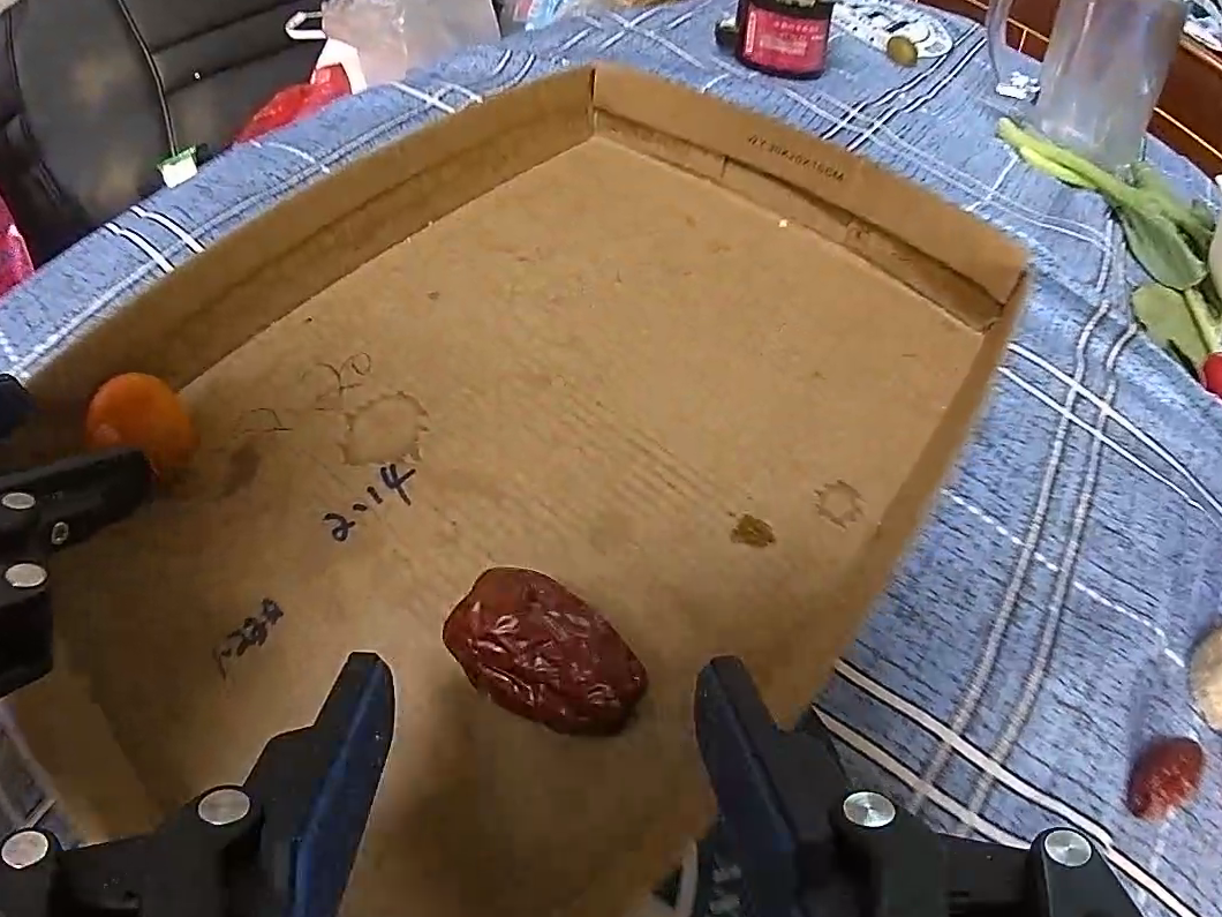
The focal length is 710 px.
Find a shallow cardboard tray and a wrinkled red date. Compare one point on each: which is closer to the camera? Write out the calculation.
Shallow cardboard tray: at (611, 331), depth ≈ 22.1 cm
Wrinkled red date: at (528, 644), depth ≈ 13.9 cm
Comparison: 13.9 < 22.1
Answer: wrinkled red date
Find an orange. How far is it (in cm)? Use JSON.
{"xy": [137, 410], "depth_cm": 17.2}
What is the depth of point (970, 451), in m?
0.194
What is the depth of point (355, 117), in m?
0.310
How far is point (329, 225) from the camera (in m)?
0.231
